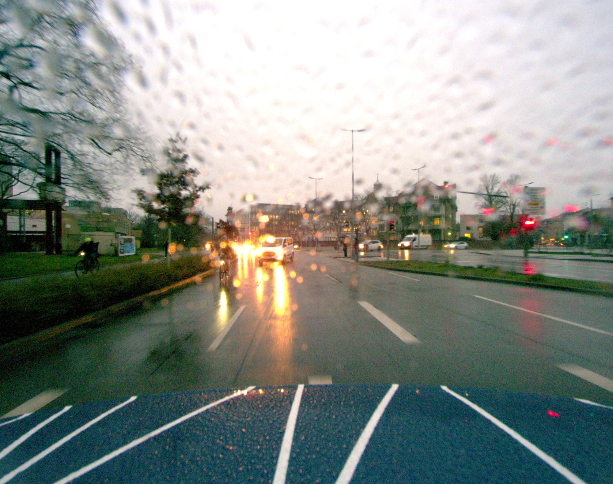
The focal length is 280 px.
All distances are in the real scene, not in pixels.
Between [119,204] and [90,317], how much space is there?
1630 centimetres

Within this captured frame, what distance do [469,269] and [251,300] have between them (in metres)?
10.7

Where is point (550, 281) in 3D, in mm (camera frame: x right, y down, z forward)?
(8622, 1389, 9990)

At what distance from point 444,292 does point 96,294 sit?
31.6 ft

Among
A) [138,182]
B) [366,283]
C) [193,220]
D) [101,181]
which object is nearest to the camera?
[366,283]

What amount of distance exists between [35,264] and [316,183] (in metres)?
37.8

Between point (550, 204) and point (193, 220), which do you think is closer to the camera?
point (193, 220)

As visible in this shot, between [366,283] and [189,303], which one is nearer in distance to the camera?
[189,303]

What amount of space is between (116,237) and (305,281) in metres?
22.0

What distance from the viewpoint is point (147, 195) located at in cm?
1188

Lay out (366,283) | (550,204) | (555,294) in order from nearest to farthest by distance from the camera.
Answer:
(555,294) → (366,283) → (550,204)

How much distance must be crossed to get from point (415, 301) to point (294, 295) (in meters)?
3.51

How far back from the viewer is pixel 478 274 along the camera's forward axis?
1224cm

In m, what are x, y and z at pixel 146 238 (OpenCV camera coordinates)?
(-43.61, -0.94, 75.47)

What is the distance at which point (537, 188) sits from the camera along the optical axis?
24.6 metres

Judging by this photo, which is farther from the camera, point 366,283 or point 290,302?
point 366,283

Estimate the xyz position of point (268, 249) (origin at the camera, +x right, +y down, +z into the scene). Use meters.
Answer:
(-2.74, 0.52, 20.29)

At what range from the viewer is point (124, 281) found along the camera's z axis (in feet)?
26.1

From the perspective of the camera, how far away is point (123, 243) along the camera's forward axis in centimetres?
2431

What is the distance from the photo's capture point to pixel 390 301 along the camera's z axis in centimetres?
758

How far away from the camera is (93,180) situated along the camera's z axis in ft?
48.1

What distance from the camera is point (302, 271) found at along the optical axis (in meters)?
15.3

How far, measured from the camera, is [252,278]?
1320cm
